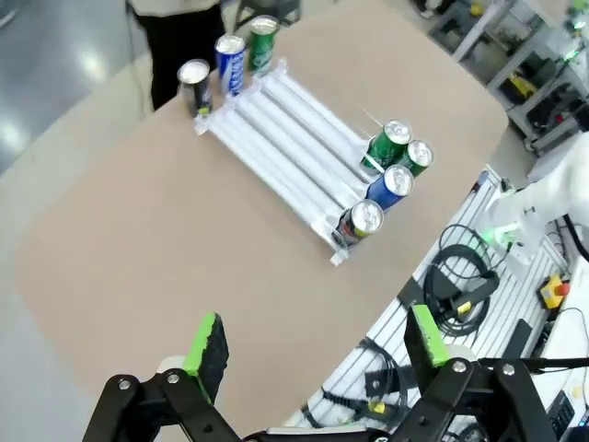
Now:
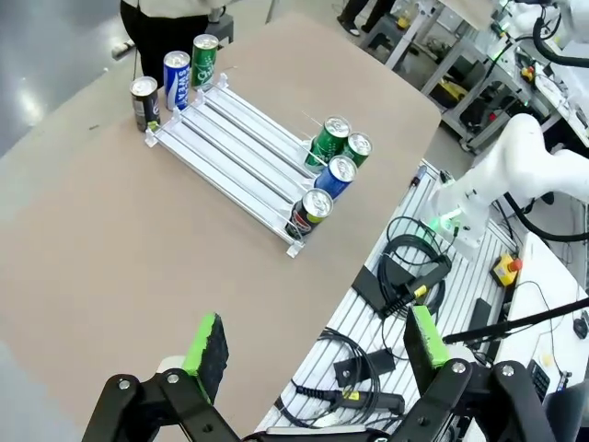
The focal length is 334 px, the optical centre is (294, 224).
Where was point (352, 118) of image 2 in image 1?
[415, 120]
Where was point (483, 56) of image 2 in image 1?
[555, 55]
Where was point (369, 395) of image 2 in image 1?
[395, 408]
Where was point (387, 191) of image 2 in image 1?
[444, 200]
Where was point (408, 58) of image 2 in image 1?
[478, 47]
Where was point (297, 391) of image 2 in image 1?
[324, 397]
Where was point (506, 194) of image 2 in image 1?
[565, 216]
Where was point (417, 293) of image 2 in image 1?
[460, 309]
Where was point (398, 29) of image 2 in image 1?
[470, 16]
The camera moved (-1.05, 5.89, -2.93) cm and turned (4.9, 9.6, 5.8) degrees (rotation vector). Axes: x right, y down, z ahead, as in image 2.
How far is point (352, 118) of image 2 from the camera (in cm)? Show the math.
Same point in image 1: (415, 120)
Lens distortion: too large to triangulate
Estimated depth ~ 80.8 cm
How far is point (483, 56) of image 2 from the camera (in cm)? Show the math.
Same point in image 1: (555, 55)
Lens distortion: too large to triangulate
Estimated depth ~ 166.5 cm
